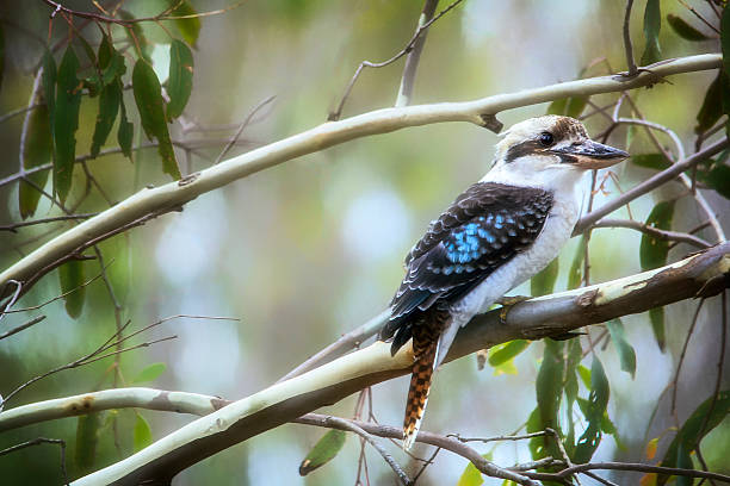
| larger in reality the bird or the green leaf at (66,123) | the bird |
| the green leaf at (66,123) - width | 2.6 cm |
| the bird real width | 11.3 cm |
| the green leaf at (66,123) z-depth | 121.4 cm |
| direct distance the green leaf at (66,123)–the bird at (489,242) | 48.1 cm |
